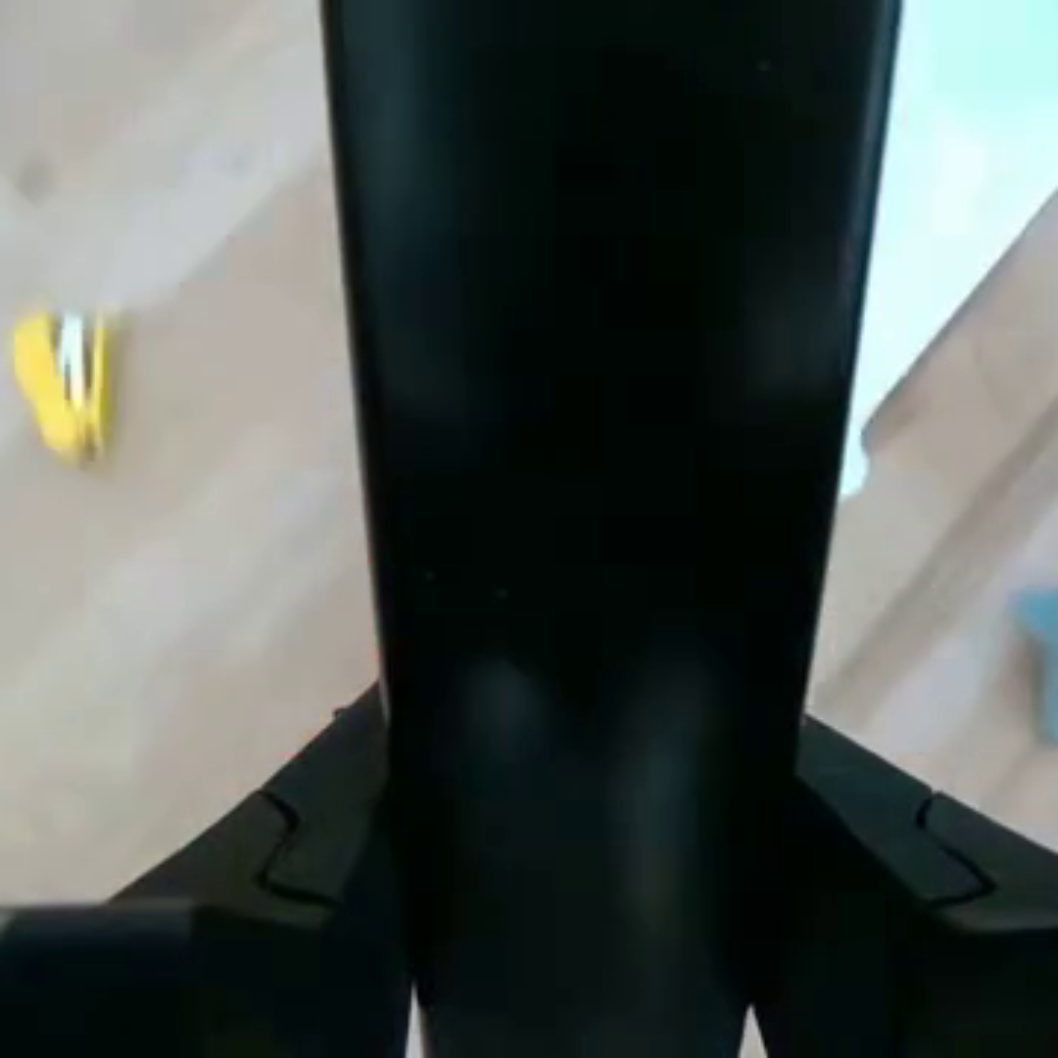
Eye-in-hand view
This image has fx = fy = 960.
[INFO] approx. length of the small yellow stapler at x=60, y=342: 4.1 cm
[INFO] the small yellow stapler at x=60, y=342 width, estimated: 2.3 cm
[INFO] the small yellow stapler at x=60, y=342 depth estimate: 26.7 cm
